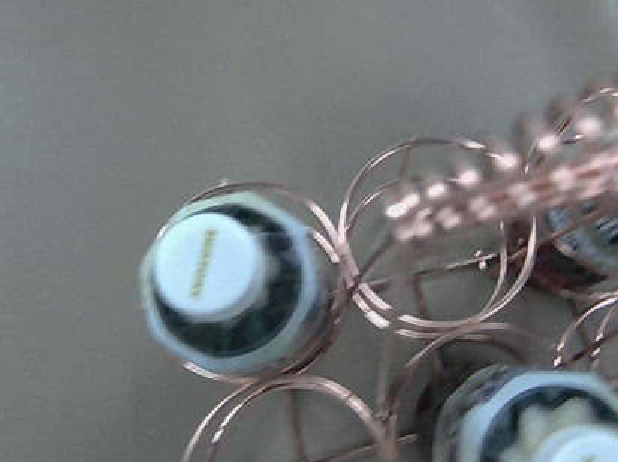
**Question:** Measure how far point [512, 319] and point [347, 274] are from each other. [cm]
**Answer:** 10.1 centimetres.

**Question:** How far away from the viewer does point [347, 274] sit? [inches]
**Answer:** 16.5 inches.

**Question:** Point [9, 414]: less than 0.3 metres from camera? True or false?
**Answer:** False.

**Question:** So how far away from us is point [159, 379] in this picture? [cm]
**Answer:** 40.9 centimetres.

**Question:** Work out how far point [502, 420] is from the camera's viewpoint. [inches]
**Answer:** 9.1 inches.

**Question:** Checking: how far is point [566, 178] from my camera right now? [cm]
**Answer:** 17.2 centimetres.

